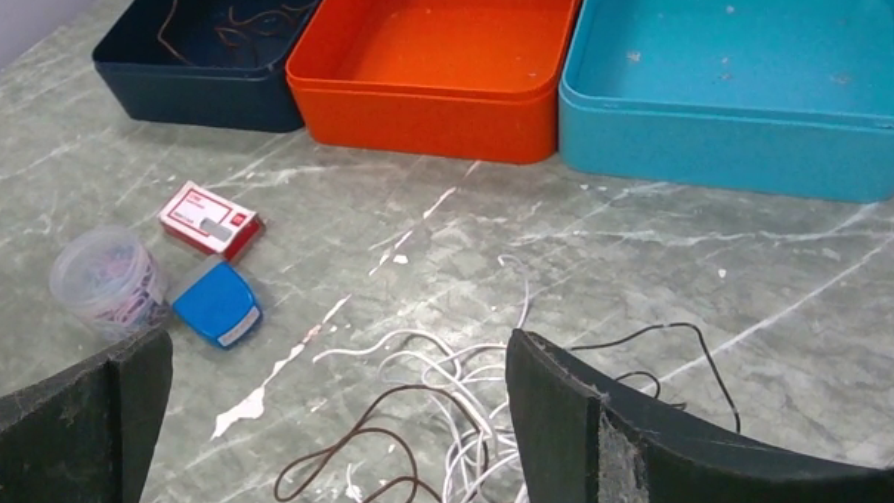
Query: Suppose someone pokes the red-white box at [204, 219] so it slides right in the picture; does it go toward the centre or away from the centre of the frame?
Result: Toward the centre.
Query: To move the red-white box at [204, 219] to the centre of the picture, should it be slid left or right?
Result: Right.
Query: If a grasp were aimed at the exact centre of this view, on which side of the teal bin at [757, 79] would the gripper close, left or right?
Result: Left.
